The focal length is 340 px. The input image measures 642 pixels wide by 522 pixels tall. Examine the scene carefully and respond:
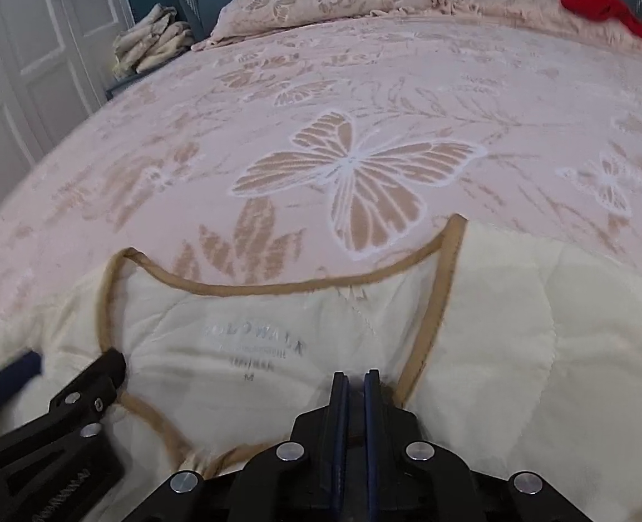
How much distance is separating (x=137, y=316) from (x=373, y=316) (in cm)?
11.6

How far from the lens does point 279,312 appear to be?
137 millimetres

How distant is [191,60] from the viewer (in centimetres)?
76.9

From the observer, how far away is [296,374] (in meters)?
0.116

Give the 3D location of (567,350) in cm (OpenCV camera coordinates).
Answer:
(8.1, 2.8, 9.0)

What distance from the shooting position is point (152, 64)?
1.149m

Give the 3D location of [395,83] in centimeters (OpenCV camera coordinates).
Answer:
(6.6, -17.5, 30.0)

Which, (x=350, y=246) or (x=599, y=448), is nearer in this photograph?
(x=599, y=448)

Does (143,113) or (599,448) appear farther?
(143,113)

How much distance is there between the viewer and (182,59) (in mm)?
844

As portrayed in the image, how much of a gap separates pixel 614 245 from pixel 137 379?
0.754 feet

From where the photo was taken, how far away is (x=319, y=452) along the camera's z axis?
0.074 m

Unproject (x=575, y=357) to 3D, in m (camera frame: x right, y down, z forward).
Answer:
(0.084, 0.030, 0.088)

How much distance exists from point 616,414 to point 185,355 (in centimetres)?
16.3

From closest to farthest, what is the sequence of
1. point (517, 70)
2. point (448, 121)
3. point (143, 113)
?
point (448, 121), point (517, 70), point (143, 113)

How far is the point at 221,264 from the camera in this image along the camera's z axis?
16.4 centimetres

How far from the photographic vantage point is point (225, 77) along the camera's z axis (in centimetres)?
47.2

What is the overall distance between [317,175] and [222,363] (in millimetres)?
122

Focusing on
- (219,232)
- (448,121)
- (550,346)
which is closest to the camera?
(550,346)

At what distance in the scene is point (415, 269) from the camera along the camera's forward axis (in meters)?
0.137

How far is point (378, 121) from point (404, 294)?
0.529 feet

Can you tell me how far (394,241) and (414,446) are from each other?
0.098 m

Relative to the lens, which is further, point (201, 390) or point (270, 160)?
point (270, 160)
